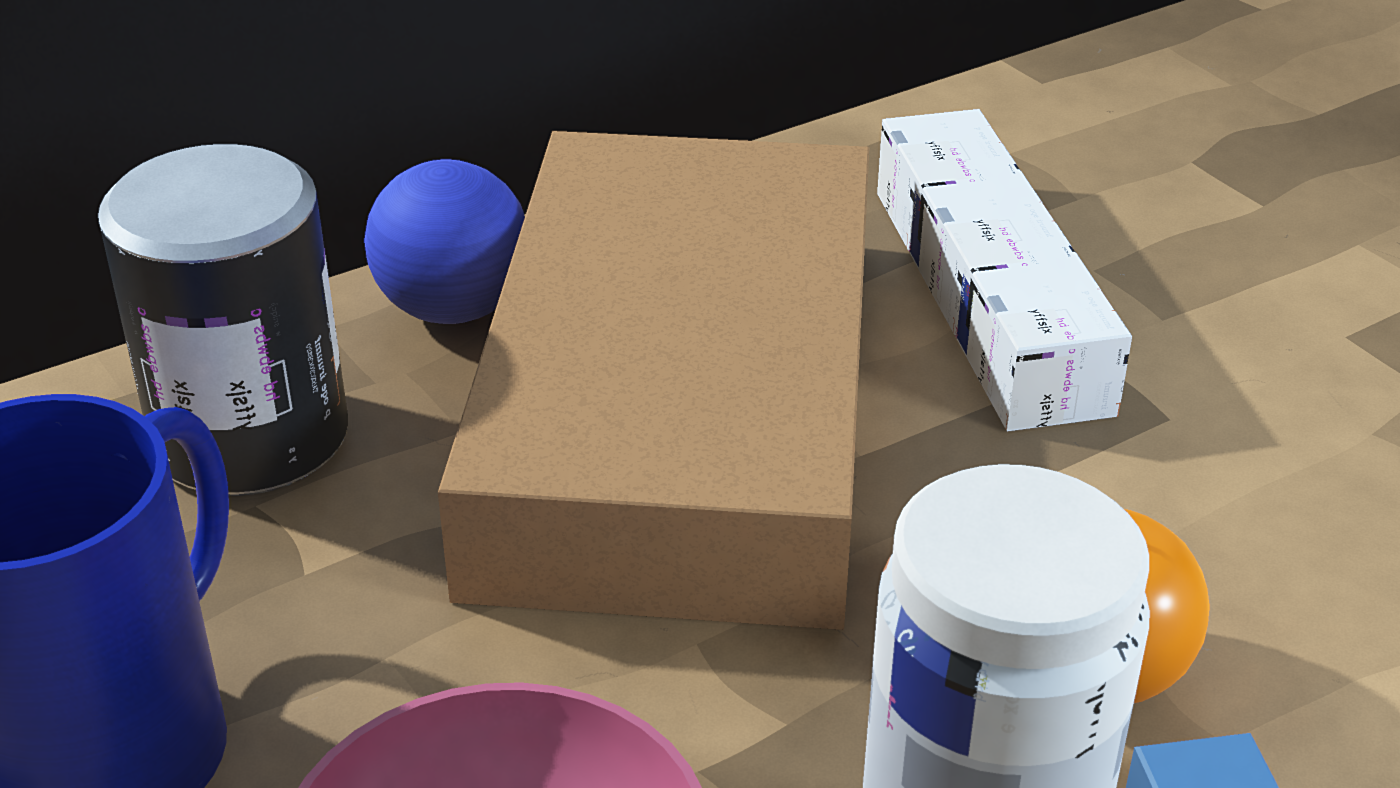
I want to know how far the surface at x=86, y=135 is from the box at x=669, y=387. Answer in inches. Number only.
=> 20.7
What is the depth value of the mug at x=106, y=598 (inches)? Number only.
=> 20.3
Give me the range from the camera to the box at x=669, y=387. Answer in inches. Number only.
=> 26.0
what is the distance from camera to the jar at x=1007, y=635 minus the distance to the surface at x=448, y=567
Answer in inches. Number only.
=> -7.9
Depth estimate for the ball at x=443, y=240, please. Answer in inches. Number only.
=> 28.9
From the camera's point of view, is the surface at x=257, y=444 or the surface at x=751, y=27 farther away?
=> surface at x=751, y=27
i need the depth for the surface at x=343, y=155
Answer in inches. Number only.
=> 45.1
